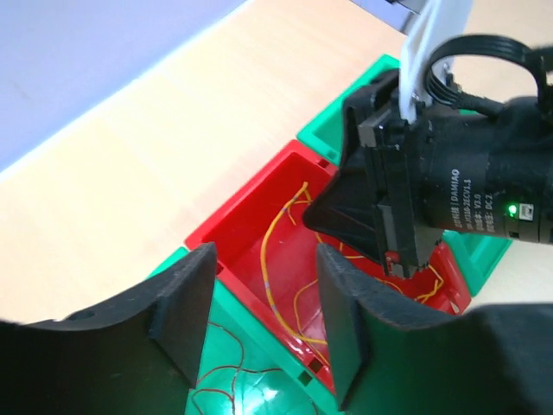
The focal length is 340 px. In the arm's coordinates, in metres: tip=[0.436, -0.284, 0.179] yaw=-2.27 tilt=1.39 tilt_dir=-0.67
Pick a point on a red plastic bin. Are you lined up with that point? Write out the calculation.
Red plastic bin: pixel (237, 228)
Going straight down, the gripper lands at: (295, 318)
Offset right in the picture ≈ -0.042 m
Offset up in the picture ≈ 0.062 m
Picture right, in the arm's axes = (cos(yaw), sin(yaw)) = (cos(-2.27), sin(-2.27)) = (-0.644, -0.765)
Picture up, in the arm's axes = (-sin(yaw), cos(yaw)) = (0.765, -0.644)
Move = offset right * picture right + offset up * picture up = -0.042 * (-0.644, -0.765) + 0.062 * (0.765, -0.644) = (0.074, -0.008) m
Target = tip + move = (0.436, -0.284) + (0.074, -0.008) = (0.510, -0.292) m
Distance to move = sqrt(0.074^2 + (-0.008)^2) = 0.074 m
Lined up (within 0.02 m)? 0.074 >= 0.02, so no
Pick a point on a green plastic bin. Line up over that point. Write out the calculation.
Green plastic bin: pixel (477, 252)
Going straight down, the gripper lands at: (295, 318)
Offset right in the picture ≈ 0.142 m
Offset up in the picture ≈ 0.037 m
Picture right, in the arm's axes = (cos(yaw), sin(yaw)) = (cos(-2.27), sin(-2.27)) = (-0.644, -0.765)
Picture up, in the arm's axes = (-sin(yaw), cos(yaw)) = (0.765, -0.644)
Move = offset right * picture right + offset up * picture up = 0.142 * (-0.644, -0.765) + 0.037 * (0.765, -0.644) = (-0.063, -0.132) m
Target = tip + move = (0.436, -0.284) + (-0.063, -0.132) = (0.373, -0.416) m
Distance to move = sqrt((-0.063)^2 + (-0.132)^2) = 0.146 m
Already lined up (within 0.02 m)? 0.146 >= 0.02, so no
